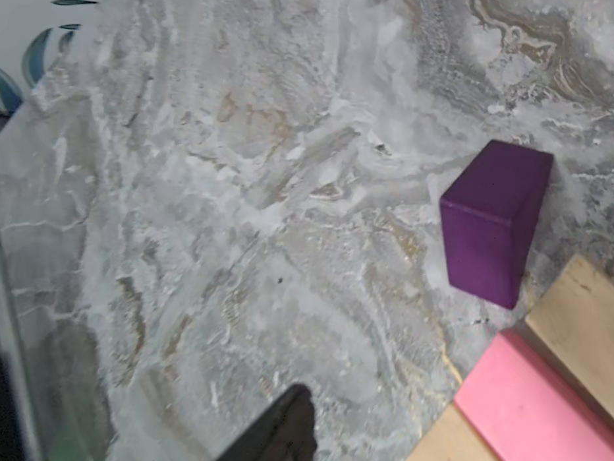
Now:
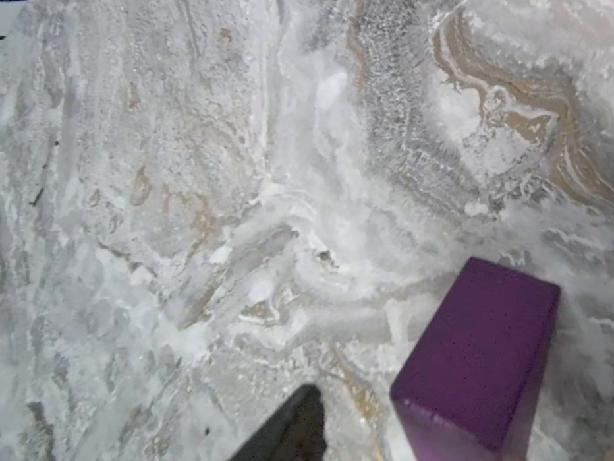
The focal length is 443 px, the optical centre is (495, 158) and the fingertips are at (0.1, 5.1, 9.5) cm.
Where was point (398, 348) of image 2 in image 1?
[435, 206]
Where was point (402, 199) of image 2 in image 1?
[442, 105]
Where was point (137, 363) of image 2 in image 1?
[220, 238]
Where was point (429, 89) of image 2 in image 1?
[465, 29]
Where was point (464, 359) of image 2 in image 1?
[488, 188]
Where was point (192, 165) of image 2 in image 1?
[272, 90]
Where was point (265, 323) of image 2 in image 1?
[331, 198]
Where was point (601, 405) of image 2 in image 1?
[577, 228]
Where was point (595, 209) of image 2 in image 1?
[578, 104]
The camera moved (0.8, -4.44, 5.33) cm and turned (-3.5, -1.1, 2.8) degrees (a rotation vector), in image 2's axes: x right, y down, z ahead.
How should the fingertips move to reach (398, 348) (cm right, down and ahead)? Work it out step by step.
Same point in image 1: (435, 206)
Lens distortion: small
Without the rotation = (435, 206) rotated by (3.5, 1.1, -2.8) degrees = (446, 181)
Parallax in y = 181 − 348 = -167 px
Pixels from centre = 181 − 158 = 23 px
Depth = (focal length × move down − pixels from centre × move ahead) / parallax = (443 × (-4.44) − 23 × 5.33) / (-167) = (-1966.92 − 122.59) / (-167) = -2089.51 / (-167) = 12.5 cm
Right of the camera ≈ -2.7 cm
Down from the camera ≈ 5.0 cm
Offset = (right, down, depth) − fingertips = (-2.7, 5.0, 12.5) − (0.1, 5.1, 9.5) = (-2.8, -0.1, 3.0) cm
If I closed now, would that point be between the fingertips? no
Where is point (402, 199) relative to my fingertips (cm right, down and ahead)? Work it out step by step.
Same point in image 1: (442, 105)
Lens distortion: small
Without the rotation = (442, 105) rotated by (3.5, 1.1, -2.8) degrees = (447, 80)
Parallax in y = 80 − 199 = -119 px
Pixels from centre = 80 − 158 = -78 px
Depth = (focal length × move down − pixels from centre × move ahead) / parallax = (443 × (-4.44) − (-78) × 5.33) / (-119) = (-1966.92 − (-415.74)) / (-119) = -1551.18 / (-119) = 13.0 cm
Right of the camera = (x − centre x) × depth / focal length = (402 − 495) × 13.0 / 443 = -2.7 cm
Down from the camera = (y − centre y) × depth / focal length = (199 − 158) × 13.0 / 443 = 1.2 cm
Offset = (right, down, depth) − fingertips = (-2.7, 1.2, 13.0) − (0.1, 5.1, 9.5) = (-2.8, -3.9, 3.5) cm
If I closed now, would that point be between the fingertips? no
